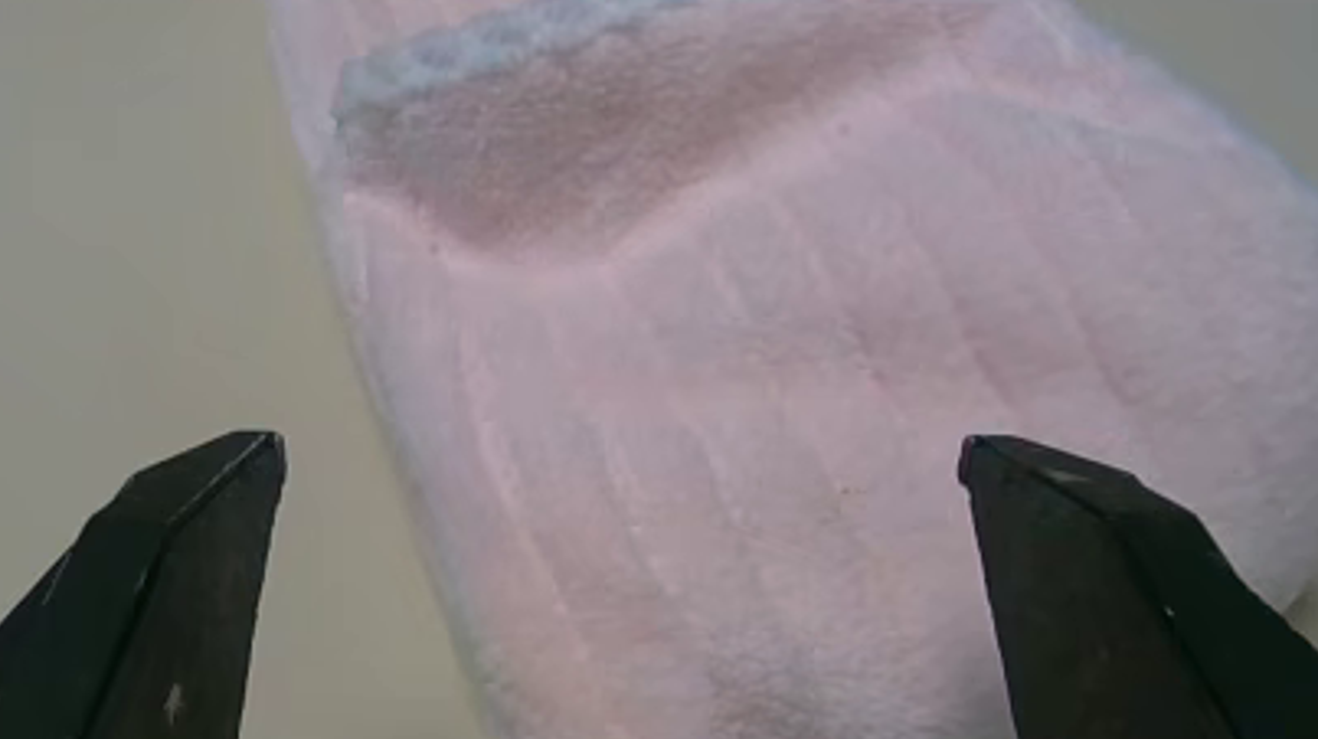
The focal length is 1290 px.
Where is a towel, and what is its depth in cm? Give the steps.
Pixel: (708, 237)
Edges: (348, 312), (1147, 60)
Size in pixels = √((1147 − 348)² + (312 − 60)²) = 838 px
Actual size ≈ 13.6 cm
Distance from the camera = focal length × actual size ÷ size in pixels = 1290 × 13.6 ÷ 838 = 20.9 cm
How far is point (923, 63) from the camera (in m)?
0.219
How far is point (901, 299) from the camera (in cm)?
19.5
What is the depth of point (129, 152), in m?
0.245
